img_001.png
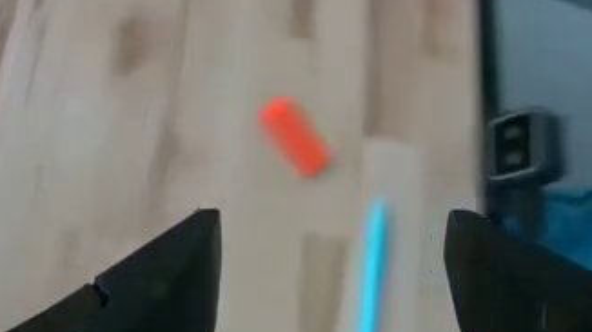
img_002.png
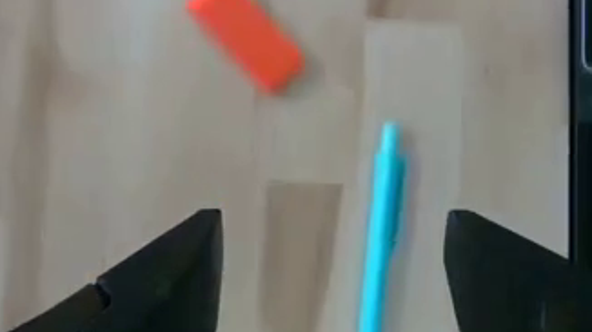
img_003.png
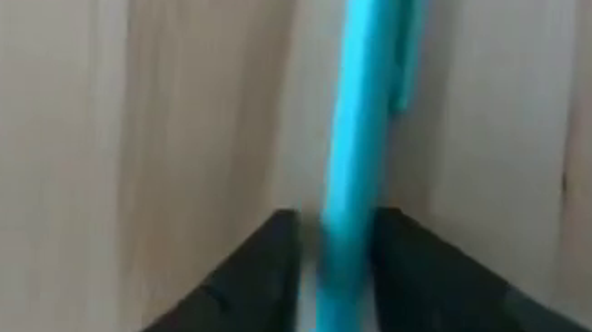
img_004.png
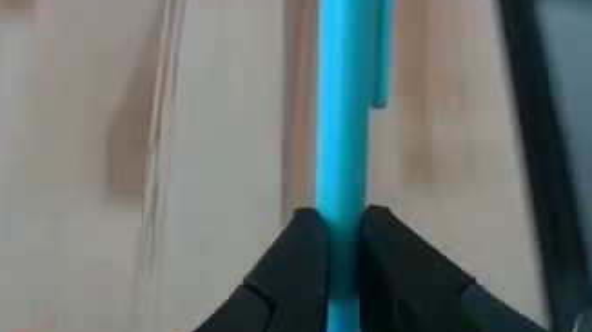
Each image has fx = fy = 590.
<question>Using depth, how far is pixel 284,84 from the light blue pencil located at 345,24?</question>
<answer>12.0 cm</answer>
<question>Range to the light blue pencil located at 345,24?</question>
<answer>9.5 cm</answer>
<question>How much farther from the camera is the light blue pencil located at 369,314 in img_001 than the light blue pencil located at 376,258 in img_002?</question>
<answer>12.1 cm</answer>
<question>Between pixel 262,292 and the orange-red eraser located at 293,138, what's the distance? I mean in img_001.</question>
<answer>9.4 cm</answer>
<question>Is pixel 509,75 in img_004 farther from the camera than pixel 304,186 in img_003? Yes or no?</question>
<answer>yes</answer>
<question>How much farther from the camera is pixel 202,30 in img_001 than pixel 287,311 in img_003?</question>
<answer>28.3 cm</answer>
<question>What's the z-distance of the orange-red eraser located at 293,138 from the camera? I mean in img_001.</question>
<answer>36.4 cm</answer>
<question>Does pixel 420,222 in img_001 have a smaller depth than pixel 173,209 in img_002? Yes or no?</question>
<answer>no</answer>
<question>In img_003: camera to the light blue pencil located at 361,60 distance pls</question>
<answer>8.7 cm</answer>
